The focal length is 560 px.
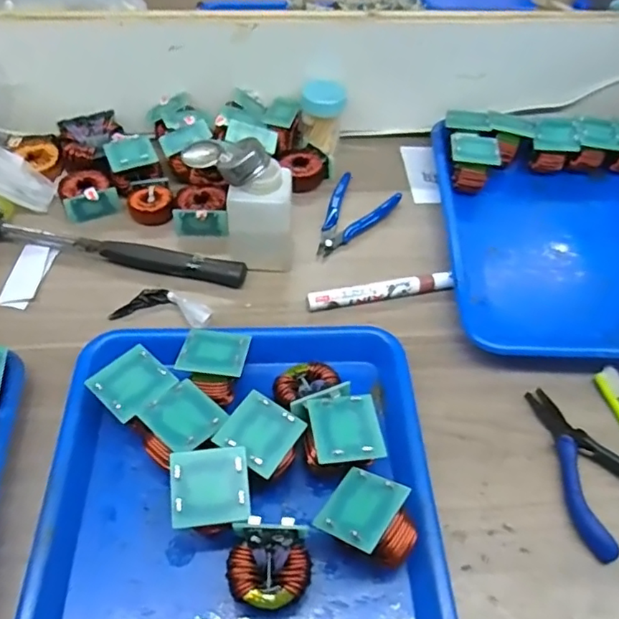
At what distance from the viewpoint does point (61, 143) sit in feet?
1.957

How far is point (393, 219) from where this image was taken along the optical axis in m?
0.592

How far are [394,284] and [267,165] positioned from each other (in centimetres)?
15.2

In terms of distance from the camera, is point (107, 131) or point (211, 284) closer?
point (211, 284)

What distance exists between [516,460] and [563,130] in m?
0.392

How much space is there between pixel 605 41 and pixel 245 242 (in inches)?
18.51

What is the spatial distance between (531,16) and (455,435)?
46.7 cm

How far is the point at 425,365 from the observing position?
470 millimetres

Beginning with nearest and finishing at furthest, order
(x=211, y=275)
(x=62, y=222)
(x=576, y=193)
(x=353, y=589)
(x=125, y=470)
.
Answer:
(x=353, y=589), (x=125, y=470), (x=211, y=275), (x=62, y=222), (x=576, y=193)

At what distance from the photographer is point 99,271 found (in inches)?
20.61

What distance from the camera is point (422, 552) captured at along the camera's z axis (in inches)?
13.32

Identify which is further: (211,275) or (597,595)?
(211,275)

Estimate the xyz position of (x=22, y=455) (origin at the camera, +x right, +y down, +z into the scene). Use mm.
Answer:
(-206, 105, 397)

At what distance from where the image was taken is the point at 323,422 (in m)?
0.373

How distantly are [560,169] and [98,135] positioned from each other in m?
0.506

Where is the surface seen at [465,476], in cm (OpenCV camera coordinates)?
(11.3, 12.1, 40.5)

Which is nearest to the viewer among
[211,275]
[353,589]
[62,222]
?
[353,589]

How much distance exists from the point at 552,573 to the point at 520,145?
44.6 centimetres

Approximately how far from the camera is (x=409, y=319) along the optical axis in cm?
50.5

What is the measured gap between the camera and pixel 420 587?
13.18 inches

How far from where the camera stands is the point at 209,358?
40.5 centimetres

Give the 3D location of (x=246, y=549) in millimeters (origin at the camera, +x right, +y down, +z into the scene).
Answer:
(-37, 141, 325)

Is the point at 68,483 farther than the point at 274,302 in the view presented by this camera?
No
